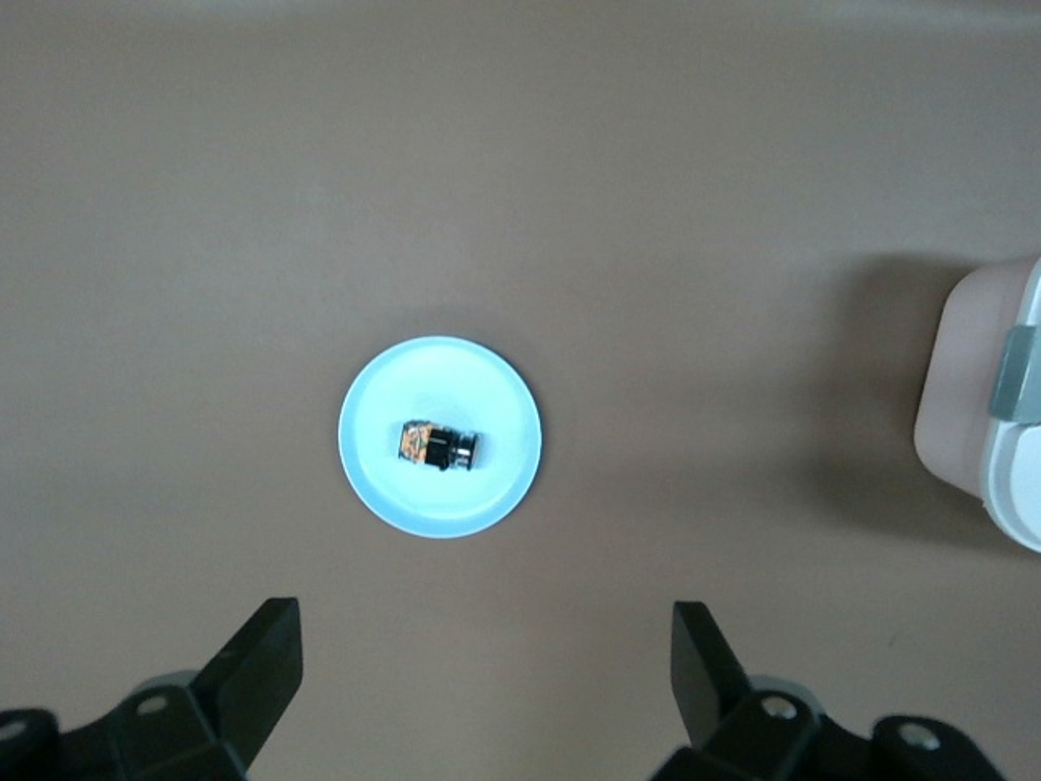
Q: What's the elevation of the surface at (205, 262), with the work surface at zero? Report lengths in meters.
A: 0.000
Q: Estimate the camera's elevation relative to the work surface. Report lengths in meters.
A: 0.581
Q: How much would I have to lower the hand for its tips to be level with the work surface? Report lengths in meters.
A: 0.426
